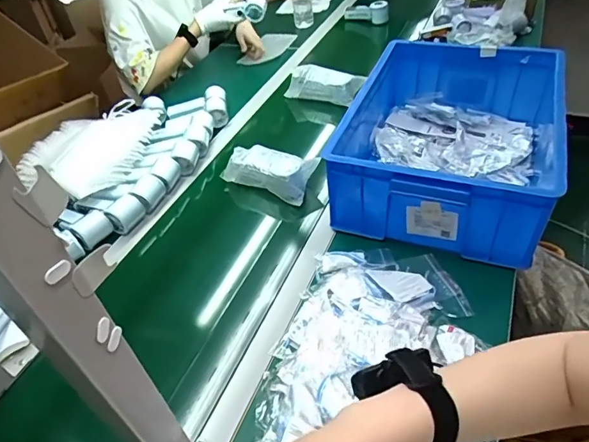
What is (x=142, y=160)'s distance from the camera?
0.974 metres

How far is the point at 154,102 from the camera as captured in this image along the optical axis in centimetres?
115.1

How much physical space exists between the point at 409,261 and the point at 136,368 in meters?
0.477

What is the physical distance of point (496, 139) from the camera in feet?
2.905

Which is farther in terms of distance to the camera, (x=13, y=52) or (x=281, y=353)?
(x=13, y=52)

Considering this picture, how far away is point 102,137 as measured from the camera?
3.157ft

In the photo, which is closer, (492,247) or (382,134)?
(492,247)

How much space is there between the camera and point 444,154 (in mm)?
894

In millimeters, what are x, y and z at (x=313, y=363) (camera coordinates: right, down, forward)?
(24, 182, 576)

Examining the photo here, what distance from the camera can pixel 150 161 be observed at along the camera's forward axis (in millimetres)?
977

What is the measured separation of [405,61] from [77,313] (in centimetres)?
84.9

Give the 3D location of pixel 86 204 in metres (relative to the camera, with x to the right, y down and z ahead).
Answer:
(-0.414, -0.033, 0.900)

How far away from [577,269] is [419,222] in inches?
27.89

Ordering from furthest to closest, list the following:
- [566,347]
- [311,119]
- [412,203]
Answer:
[311,119] → [412,203] → [566,347]

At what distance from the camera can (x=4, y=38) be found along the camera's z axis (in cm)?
129.6

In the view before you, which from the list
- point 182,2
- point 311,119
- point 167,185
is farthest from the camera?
point 182,2

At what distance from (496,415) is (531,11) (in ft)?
4.303

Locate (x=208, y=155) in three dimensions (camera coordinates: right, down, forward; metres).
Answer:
(-0.198, -0.152, 1.040)

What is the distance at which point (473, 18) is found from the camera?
1.276 metres

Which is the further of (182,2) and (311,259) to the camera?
(182,2)

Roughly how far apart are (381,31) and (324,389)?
50.18 inches

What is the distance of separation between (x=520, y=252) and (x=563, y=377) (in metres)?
0.375

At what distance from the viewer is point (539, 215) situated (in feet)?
2.064
